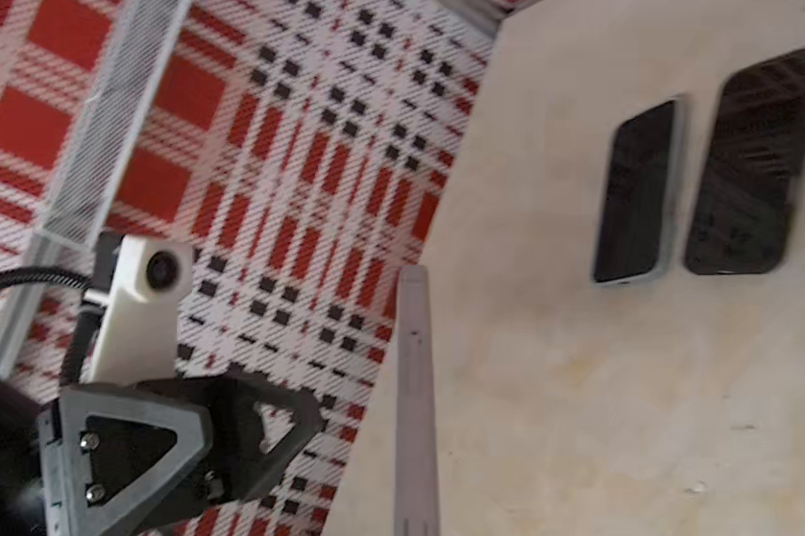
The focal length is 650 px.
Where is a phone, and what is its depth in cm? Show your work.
Location: (760, 125)
Edges: (729, 274), (776, 58)
Apparent size = sqrt((776 - 729)^2 + (274 - 58)^2) = 221 px
True size: about 15.1 cm
Distance = focal length * true size / apparent size = 650 * 15.1 / 221 = 44.4 cm
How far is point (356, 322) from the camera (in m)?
0.901
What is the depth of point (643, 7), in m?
0.632
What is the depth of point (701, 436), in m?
0.419
